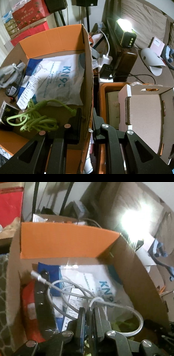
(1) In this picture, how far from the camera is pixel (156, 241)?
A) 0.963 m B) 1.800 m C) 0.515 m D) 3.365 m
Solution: A)
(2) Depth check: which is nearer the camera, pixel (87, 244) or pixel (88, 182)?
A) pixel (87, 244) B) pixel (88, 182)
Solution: A)
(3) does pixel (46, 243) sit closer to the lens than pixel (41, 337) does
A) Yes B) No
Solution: B)
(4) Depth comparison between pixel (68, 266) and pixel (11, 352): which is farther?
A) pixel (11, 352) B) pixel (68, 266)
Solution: B)
